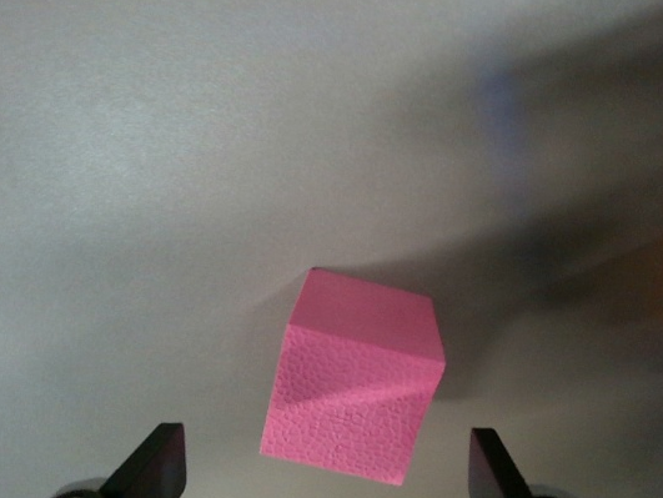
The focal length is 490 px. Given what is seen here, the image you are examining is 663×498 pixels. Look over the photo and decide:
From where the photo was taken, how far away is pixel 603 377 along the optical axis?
0.231 m

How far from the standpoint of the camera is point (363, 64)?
0.656 feet

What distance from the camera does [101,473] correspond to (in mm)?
276

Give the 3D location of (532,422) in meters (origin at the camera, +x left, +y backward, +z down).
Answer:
(-0.104, -0.241, 0.090)

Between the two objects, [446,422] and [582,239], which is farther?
[446,422]

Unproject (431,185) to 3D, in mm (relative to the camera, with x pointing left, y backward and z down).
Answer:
(-44, -212, -28)

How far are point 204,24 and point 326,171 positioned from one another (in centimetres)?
7.6

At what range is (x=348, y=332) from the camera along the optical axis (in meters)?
0.177

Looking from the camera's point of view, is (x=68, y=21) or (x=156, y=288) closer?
(x=68, y=21)

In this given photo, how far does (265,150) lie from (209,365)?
11.3 cm

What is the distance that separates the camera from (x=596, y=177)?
0.669 feet

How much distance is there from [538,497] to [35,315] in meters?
0.244

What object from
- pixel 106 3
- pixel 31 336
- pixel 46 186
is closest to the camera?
pixel 106 3

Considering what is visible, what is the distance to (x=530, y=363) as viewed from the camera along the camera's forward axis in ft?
0.761

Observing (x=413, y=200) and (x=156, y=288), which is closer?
(x=413, y=200)

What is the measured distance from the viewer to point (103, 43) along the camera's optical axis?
0.682 ft

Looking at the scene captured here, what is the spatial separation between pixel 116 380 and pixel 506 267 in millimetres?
206

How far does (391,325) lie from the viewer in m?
0.192

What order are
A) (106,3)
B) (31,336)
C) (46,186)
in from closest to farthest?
(106,3) → (46,186) → (31,336)

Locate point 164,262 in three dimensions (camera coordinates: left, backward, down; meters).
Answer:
(0.079, -0.234, 0.007)

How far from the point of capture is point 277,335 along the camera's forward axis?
0.240 meters

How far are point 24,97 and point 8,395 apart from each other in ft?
0.516

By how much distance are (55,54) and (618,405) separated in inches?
12.11
